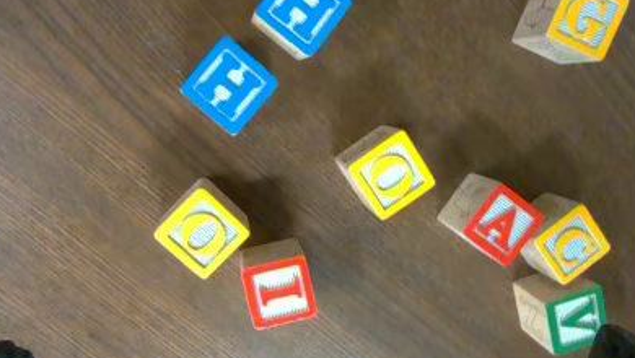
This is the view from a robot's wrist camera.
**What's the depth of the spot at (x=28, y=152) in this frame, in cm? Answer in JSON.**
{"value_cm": 23.9}

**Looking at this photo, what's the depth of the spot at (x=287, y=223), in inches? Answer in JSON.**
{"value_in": 10.4}

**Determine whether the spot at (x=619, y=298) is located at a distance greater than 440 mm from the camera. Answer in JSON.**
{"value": false}

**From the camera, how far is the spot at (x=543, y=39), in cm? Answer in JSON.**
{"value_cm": 24.5}

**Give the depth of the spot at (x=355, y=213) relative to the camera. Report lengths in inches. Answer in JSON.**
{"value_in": 10.6}

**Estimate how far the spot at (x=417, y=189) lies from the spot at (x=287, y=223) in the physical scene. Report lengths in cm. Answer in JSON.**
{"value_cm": 6.7}

